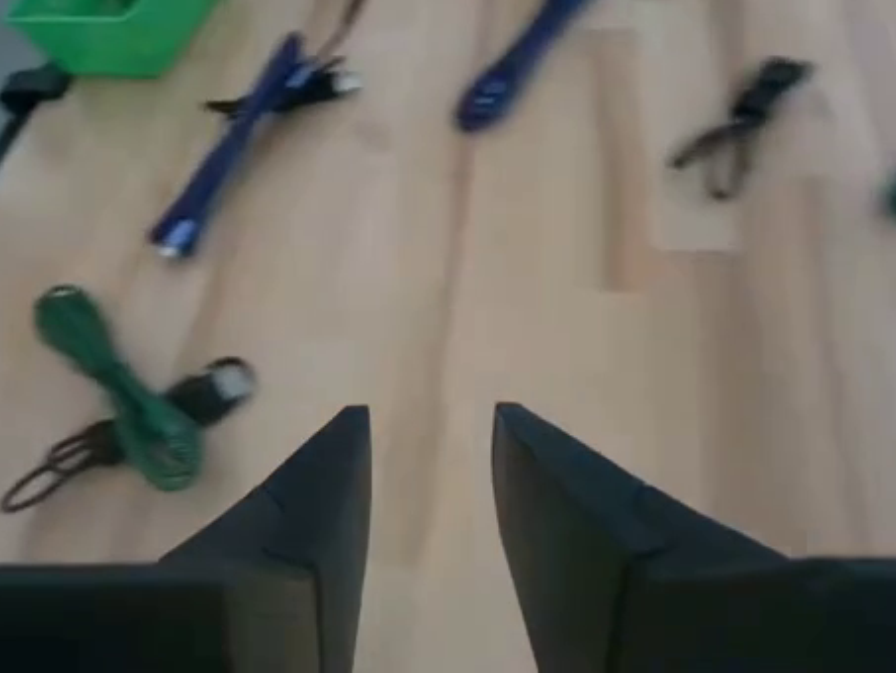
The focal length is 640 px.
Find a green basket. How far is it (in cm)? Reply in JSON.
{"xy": [109, 38], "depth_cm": 43.8}
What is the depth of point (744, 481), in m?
0.25
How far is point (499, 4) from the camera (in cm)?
44.2
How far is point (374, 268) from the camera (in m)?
0.34
